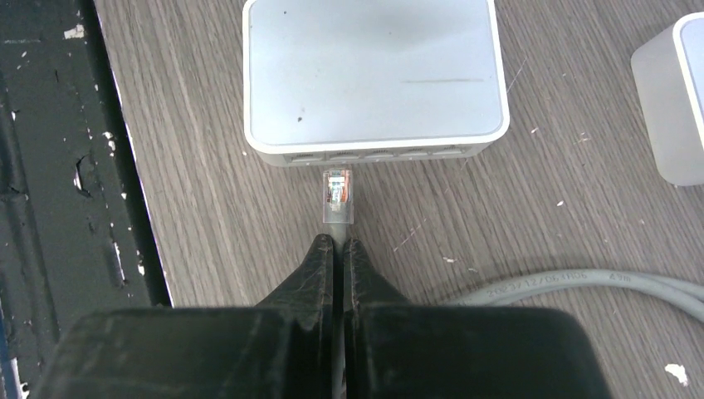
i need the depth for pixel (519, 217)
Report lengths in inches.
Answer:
6.1 in.
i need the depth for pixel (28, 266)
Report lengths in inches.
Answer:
5.8 in.
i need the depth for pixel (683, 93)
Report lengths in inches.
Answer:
5.7 in.
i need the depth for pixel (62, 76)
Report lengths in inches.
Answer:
6.3 in.
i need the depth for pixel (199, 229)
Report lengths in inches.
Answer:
6.0 in.
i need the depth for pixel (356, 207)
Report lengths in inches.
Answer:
6.1 in.
